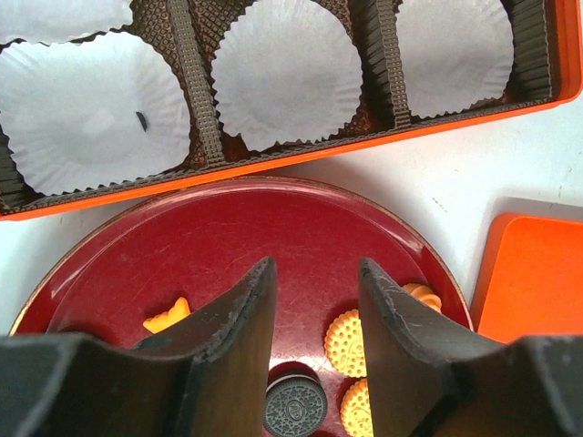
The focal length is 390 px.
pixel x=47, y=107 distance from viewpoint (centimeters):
22.2
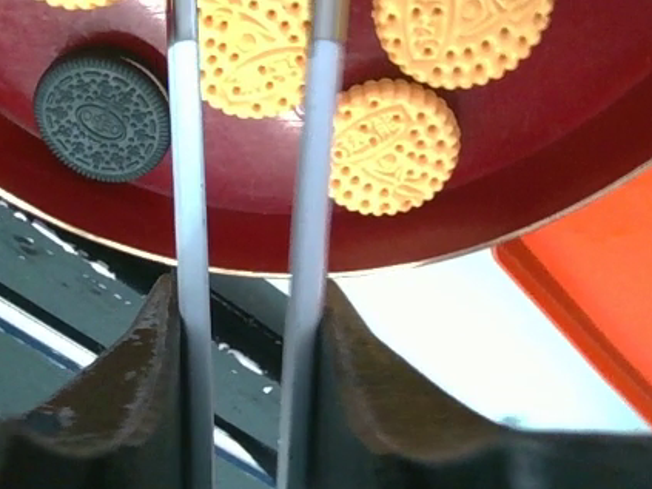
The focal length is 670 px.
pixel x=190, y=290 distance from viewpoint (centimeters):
12.2
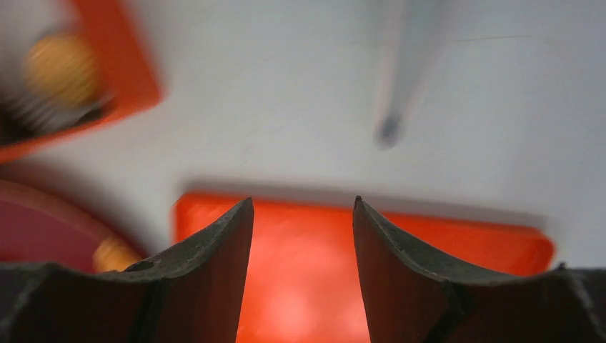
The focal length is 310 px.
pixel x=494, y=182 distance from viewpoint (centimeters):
24.5
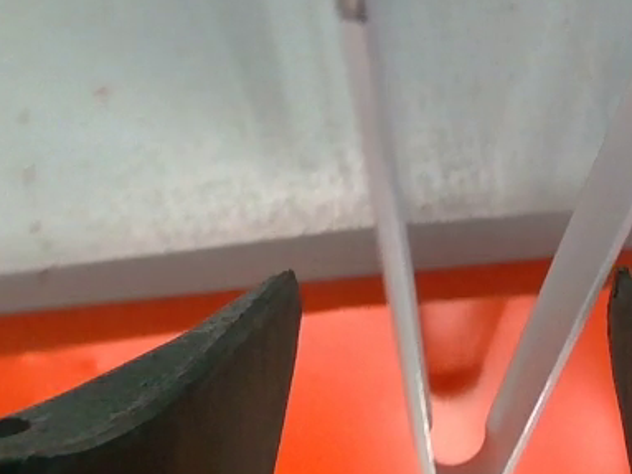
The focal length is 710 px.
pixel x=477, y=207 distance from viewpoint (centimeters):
16.8
